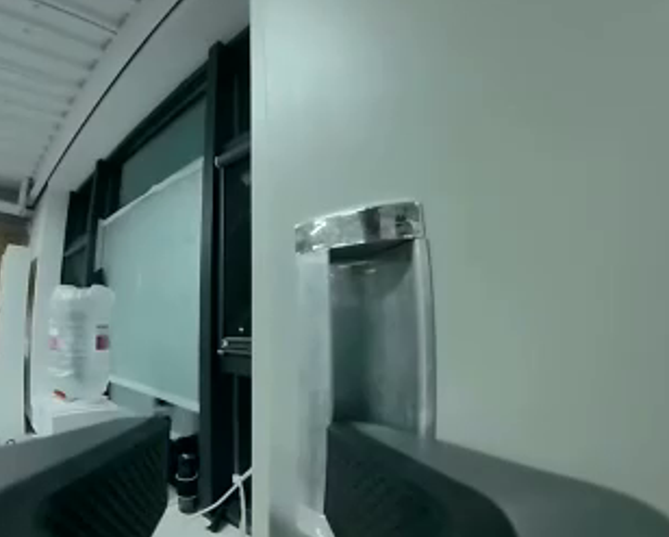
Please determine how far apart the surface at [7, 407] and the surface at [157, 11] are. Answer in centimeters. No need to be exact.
349 centimeters
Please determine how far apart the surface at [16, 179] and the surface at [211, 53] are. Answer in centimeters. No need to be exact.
338 centimeters
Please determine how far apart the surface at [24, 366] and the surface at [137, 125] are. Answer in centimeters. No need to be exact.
261 centimeters
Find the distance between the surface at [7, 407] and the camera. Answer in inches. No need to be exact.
76 inches
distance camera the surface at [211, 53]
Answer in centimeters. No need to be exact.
141 centimeters
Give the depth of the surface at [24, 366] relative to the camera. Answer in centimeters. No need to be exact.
220 centimeters
